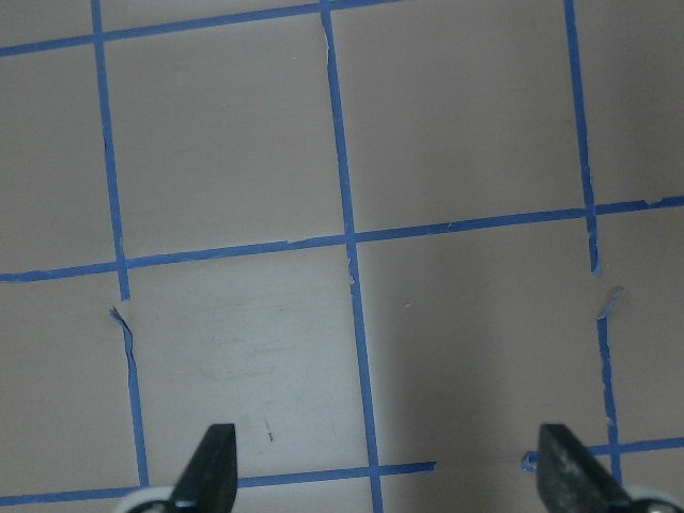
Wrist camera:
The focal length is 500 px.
The estimated distance from the surface at [220, 284] to the surface at [293, 323] is 85 mm.
The distance from the camera to the surface at [518, 229] is 495 mm.
From the lens, the surface at [293, 323] is about 507 mm away.
The surface at [220, 284] lies at roughly 510 mm from the camera.
A string stretched from the surface at [193, 386] to the surface at [258, 152] would measure 250 mm.
The surface at [408, 46] and the surface at [65, 440] are 541 mm apart.
